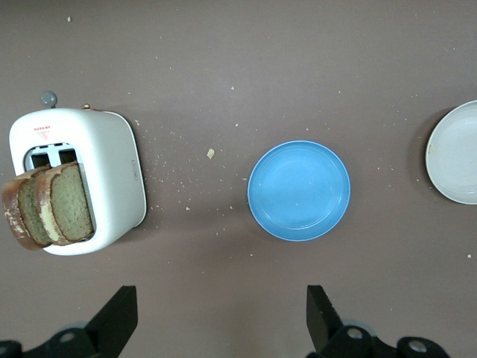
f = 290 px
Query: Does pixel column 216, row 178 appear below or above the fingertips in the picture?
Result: above
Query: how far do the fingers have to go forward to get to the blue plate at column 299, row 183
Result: ~41.3 centimetres
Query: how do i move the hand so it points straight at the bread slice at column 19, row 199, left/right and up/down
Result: left 26.8 centimetres, then up 2.3 centimetres
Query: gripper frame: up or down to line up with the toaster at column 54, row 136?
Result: up
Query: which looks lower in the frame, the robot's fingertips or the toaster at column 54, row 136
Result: the robot's fingertips
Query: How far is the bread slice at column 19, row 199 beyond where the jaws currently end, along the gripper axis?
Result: ~19.7 centimetres
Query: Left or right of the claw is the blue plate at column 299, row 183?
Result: right
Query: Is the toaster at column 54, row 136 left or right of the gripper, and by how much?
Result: left 25.8 centimetres
